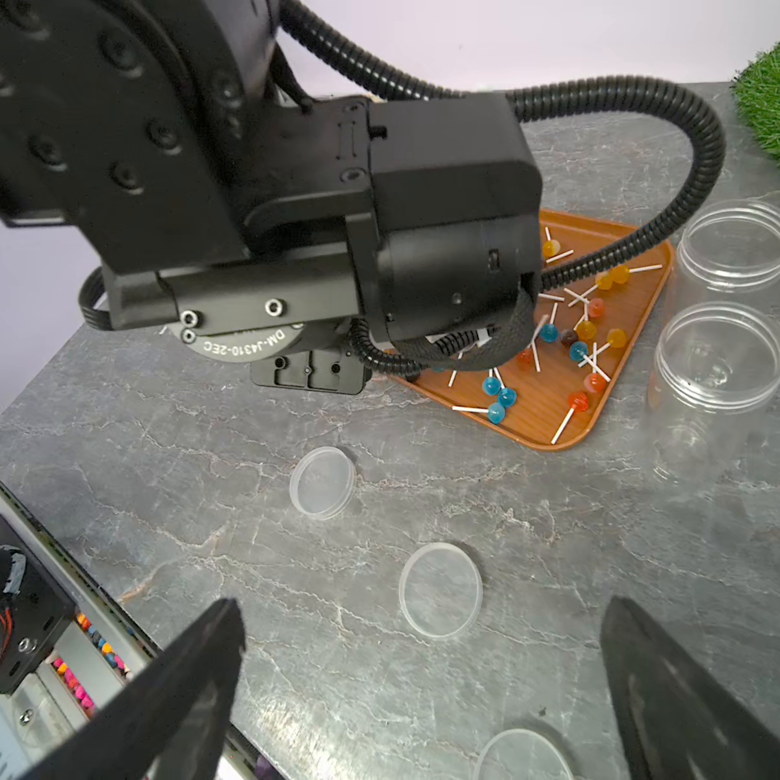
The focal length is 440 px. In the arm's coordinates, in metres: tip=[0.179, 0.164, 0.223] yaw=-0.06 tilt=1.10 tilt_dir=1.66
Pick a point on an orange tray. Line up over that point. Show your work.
Orange tray: pixel (534, 418)
Going straight down, the gripper lands at: (525, 683)
Error right in the image ≈ 0.029 m
Error up in the image ≈ 0.160 m
Image right, in the arm's axes = (cos(yaw), sin(yaw)) = (cos(-0.06), sin(-0.06)) = (0.998, -0.060)
Image up, in the arm's axes = (-sin(yaw), cos(yaw)) = (0.060, 0.998)
Move = error right × image right + error up × image up = 0.029 × (0.998, -0.060) + 0.160 × (0.060, 0.998) = (0.039, 0.158) m
Target = tip + move = (0.179, 0.164) + (0.039, 0.158) = (0.218, 0.322) m
Length of the move = √(0.039² + 0.158²) = 0.163 m
Already lined up (within 0.02 m)? 0.163 ≥ 0.02, so no
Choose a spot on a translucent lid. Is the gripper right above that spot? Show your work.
Translucent lid: pixel (322, 480)
Going straight down, the gripper lands at: (525, 683)
Error right in the image ≈ -0.150 m
Error up in the image ≈ 0.135 m
Image right, in the arm's axes = (cos(yaw), sin(yaw)) = (cos(-0.06), sin(-0.06)) = (0.998, -0.060)
Image up, in the arm's axes = (-sin(yaw), cos(yaw)) = (0.060, 0.998)
Move = error right × image right + error up × image up = -0.150 × (0.998, -0.060) + 0.135 × (0.060, 0.998) = (-0.142, 0.144) m
Target = tip + move = (0.179, 0.164) + (-0.142, 0.144) = (0.037, 0.308) m
Length of the move = √((-0.142)² + 0.144²) = 0.202 m
Lined up (within 0.02 m)? 0.202 ≥ 0.02, so no
